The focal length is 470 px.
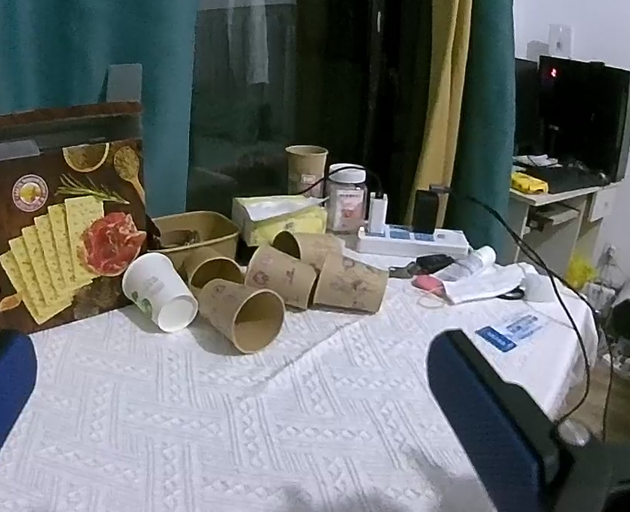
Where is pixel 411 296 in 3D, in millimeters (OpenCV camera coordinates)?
(139, 60, 656)

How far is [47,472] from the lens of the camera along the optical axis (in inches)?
12.20

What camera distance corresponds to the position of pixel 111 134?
1.572 ft

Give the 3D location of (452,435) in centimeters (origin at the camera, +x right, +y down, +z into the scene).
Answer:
(13.8, 17.5, 41.6)

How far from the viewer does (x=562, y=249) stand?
1607 mm

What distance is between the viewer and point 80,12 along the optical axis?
0.49 m

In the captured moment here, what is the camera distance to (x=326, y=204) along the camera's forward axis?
2.762 feet

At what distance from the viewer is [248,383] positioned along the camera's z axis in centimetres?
46.7

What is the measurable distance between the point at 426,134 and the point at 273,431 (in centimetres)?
92.9

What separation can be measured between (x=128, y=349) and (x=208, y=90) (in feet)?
3.76

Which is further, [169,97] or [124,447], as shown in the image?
[169,97]

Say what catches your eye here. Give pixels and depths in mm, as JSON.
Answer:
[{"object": "brown bowl", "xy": [199, 224], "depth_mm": 730}, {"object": "white cup", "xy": [157, 291], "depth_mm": 518}, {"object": "cracker box", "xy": [9, 234], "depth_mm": 419}, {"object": "white-clothed table", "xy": [206, 454], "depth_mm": 371}, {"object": "brown cup", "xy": [245, 317], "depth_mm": 531}]

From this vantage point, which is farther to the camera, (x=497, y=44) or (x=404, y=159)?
(x=404, y=159)

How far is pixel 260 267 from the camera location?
583mm

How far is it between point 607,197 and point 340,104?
1202 mm

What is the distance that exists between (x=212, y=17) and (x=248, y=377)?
129.2 cm

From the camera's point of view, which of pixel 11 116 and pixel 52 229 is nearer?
pixel 11 116

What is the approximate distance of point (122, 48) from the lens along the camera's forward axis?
1.765 ft
